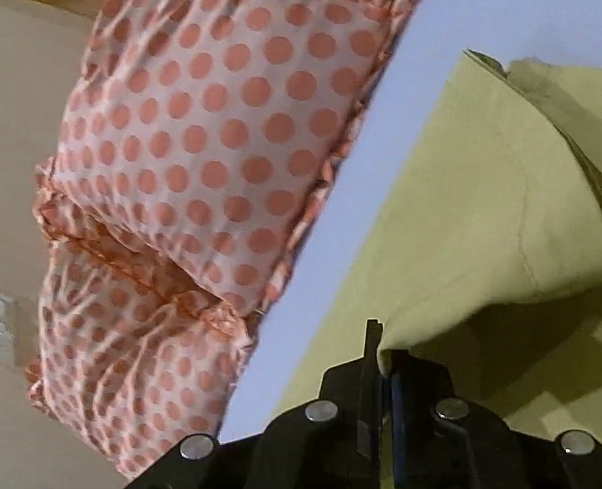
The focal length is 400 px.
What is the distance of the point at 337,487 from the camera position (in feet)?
0.22

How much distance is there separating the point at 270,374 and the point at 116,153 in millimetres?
294

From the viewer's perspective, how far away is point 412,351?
0.338 feet

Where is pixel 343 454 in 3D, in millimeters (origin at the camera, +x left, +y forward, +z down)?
(-7, 72, 42)

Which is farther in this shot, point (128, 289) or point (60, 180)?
point (128, 289)

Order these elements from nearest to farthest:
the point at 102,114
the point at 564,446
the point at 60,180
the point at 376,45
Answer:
the point at 564,446, the point at 376,45, the point at 102,114, the point at 60,180

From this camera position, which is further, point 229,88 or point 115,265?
point 115,265

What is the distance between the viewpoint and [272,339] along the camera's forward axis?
0.41 meters

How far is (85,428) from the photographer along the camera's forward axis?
633 millimetres

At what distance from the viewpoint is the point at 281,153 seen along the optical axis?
0.38 metres

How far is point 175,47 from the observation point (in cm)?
38.4

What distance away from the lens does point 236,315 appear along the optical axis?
476 millimetres

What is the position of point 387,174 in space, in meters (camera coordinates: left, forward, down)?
(-0.059, 0.273, -0.049)

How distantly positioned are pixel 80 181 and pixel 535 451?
1.776 feet

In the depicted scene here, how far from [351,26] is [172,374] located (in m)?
0.50

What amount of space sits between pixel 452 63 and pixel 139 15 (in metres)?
0.37

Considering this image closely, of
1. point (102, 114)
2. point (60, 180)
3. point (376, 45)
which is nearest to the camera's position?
point (376, 45)

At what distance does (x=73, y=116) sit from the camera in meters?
0.45

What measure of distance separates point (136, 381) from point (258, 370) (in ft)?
0.87

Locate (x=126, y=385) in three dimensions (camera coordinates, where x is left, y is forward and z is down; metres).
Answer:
(0.290, 0.580, 0.222)

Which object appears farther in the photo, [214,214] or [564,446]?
[214,214]

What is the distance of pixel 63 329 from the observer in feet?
1.90

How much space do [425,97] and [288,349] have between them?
0.24 m
